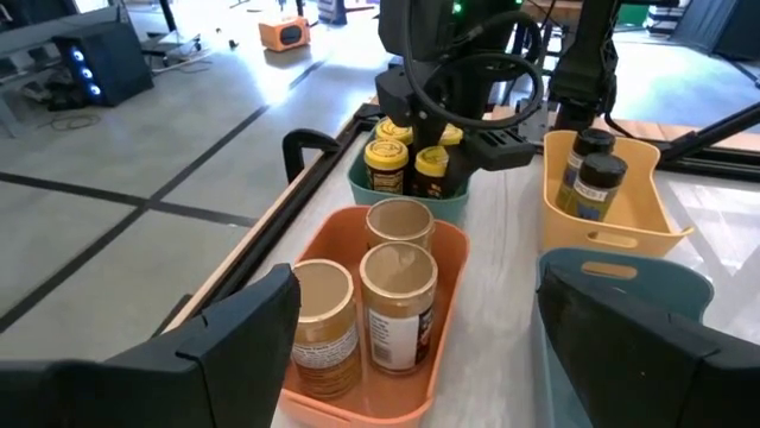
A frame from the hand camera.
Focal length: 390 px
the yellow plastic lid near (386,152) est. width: 4.8 cm.
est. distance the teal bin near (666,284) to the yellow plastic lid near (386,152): 29.6 cm.
